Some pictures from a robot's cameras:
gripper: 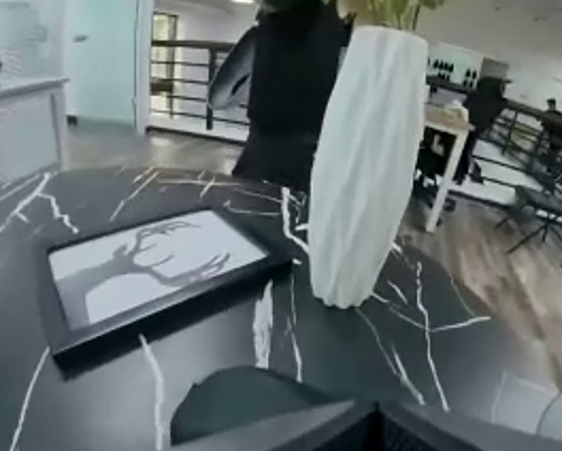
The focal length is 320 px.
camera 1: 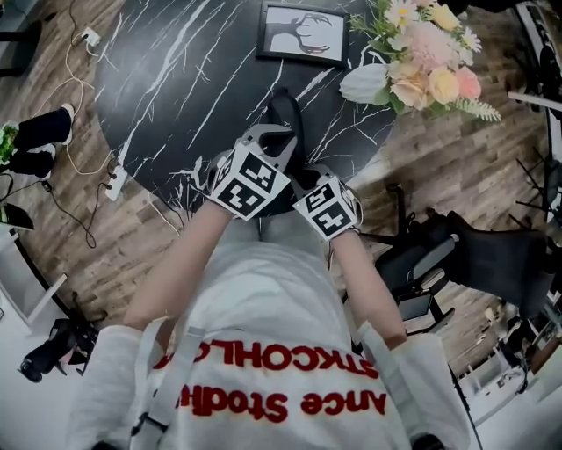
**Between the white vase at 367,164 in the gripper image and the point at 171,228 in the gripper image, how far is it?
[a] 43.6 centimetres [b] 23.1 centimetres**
b

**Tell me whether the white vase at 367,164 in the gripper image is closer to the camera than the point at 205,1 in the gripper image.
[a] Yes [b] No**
a

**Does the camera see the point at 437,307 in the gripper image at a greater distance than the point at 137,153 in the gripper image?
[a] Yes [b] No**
b

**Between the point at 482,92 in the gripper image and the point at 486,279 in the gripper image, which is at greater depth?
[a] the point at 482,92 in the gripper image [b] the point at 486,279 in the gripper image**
a

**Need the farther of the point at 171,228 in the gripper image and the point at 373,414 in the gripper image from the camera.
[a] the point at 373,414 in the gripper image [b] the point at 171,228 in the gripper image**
b

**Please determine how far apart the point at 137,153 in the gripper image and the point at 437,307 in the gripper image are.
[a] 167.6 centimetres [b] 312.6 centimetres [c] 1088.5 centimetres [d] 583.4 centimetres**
b

